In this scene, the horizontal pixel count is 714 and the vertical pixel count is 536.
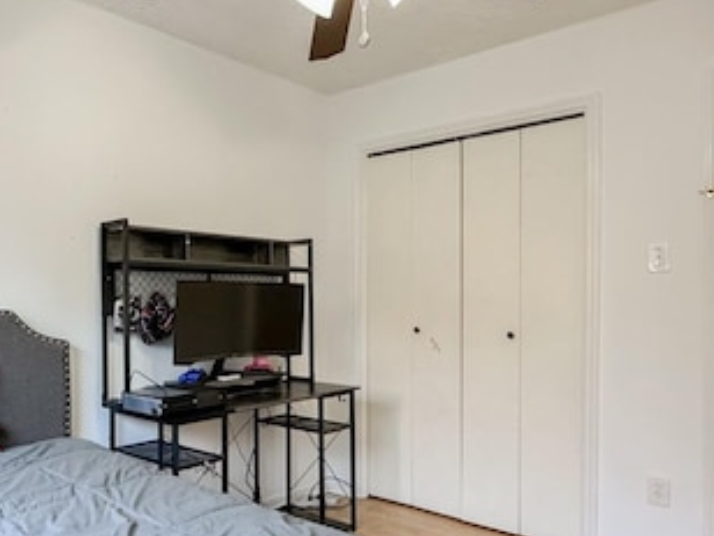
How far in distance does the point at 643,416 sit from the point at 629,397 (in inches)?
3.7

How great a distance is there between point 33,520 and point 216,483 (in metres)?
1.90

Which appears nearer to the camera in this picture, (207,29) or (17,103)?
(17,103)

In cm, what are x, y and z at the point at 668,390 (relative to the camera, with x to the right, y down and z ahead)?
(131, 55, 300)

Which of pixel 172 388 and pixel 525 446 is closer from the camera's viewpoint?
pixel 172 388

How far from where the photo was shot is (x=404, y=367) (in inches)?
152

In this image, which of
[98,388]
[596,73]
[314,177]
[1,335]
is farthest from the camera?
[314,177]

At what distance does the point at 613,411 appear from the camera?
123 inches

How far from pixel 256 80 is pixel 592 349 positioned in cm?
225

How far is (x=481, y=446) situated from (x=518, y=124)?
1704 millimetres

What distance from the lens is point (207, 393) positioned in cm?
273

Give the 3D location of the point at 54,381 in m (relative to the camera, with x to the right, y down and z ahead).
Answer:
(-1.25, 0.47, 2.43)

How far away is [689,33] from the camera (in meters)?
3.06

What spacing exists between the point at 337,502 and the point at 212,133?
225cm

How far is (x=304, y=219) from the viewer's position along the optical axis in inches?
156

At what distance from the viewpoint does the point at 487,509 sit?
353 cm

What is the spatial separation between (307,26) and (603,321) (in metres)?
1.95

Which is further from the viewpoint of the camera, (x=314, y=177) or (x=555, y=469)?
(x=314, y=177)

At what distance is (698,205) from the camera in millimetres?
2998

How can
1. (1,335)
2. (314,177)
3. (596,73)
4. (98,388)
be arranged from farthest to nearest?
(314,177) → (596,73) → (98,388) → (1,335)

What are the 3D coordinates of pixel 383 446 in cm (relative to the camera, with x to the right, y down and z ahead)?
(13, 110, 393)

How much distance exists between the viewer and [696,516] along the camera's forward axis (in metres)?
2.91

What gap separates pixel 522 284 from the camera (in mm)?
3486
